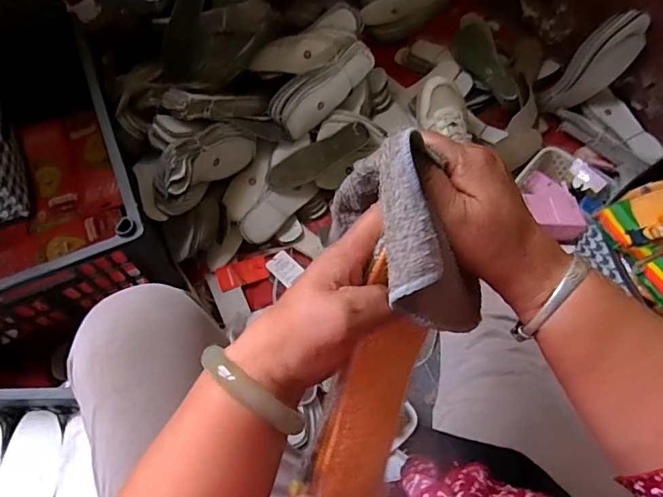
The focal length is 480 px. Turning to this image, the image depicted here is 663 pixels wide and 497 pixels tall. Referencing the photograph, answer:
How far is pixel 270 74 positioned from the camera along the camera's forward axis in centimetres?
103.4

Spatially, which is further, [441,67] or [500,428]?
[441,67]

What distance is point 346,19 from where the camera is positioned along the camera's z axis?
99.2 cm

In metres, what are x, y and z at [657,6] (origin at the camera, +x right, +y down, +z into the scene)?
(0.619, -0.459, 0.918)

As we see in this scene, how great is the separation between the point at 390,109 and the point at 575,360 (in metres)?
0.86

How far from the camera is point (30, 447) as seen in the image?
0.57 m

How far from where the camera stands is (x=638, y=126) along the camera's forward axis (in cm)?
103.1

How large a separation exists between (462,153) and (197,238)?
66.7 cm

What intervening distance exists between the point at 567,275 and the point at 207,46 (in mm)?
932

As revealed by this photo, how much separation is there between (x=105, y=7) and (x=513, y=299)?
0.98 meters

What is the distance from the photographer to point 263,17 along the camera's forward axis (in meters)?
1.00

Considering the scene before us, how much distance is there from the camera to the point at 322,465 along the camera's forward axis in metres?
0.29

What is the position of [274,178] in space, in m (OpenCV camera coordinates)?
(-0.109, -0.132, 0.919)

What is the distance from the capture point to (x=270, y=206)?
91.6 centimetres

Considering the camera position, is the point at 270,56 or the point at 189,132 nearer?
the point at 189,132

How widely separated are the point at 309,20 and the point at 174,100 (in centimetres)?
37.6

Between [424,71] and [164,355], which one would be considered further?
[424,71]

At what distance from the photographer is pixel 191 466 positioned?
25.3 centimetres

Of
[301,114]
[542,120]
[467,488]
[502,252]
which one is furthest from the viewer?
[542,120]

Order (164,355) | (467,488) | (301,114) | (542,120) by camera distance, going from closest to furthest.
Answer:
(467,488) < (164,355) < (301,114) < (542,120)

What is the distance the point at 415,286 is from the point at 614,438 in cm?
15.3

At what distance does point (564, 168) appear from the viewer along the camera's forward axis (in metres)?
0.92

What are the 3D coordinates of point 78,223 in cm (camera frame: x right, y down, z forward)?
(-45.9, -4.5, 87.8)
